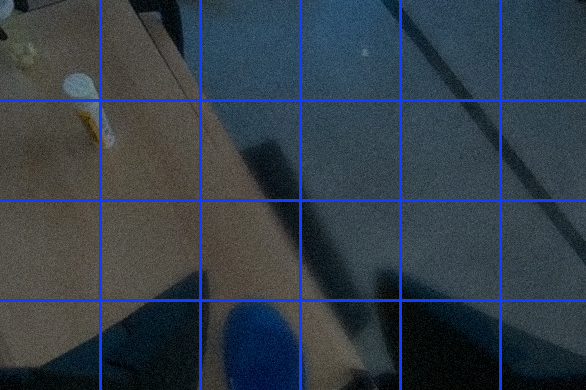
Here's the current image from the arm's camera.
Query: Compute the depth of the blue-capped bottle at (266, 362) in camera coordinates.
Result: 0.191 meters.
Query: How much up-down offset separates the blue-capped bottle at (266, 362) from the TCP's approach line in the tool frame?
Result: 0.077 meters down.
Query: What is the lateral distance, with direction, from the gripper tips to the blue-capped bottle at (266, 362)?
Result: 0.008 meters to the left.
